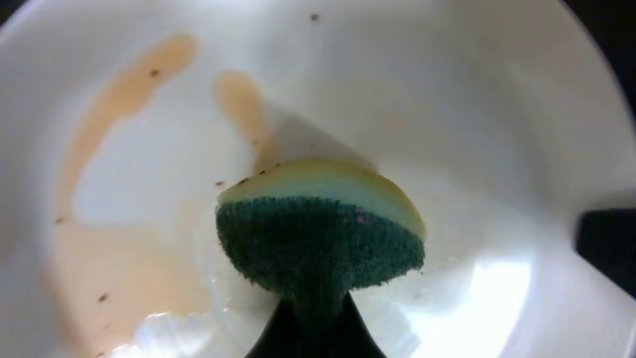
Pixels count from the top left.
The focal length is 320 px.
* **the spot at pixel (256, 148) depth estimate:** 9.3 cm.
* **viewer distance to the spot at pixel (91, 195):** 8.4 cm.
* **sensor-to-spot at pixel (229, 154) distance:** 9.2 cm.
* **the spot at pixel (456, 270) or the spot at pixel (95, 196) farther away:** The spot at pixel (456, 270).
